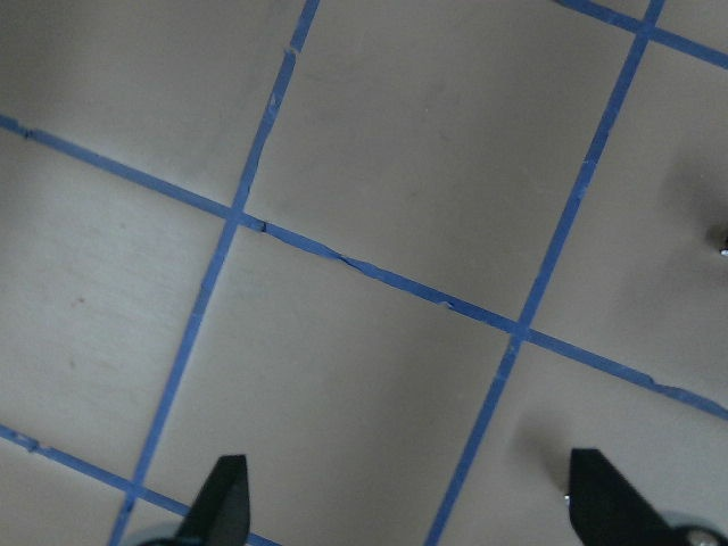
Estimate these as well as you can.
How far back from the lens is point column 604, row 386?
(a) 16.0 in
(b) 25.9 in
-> (a) 16.0 in
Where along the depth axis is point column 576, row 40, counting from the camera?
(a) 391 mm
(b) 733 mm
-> (a) 391 mm
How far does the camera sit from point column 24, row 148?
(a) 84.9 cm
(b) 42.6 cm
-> (b) 42.6 cm
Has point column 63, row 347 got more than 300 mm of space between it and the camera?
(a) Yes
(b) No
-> (a) Yes
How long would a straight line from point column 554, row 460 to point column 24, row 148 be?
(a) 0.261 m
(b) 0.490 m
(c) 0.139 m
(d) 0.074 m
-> (b) 0.490 m
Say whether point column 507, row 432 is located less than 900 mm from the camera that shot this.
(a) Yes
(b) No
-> (a) Yes
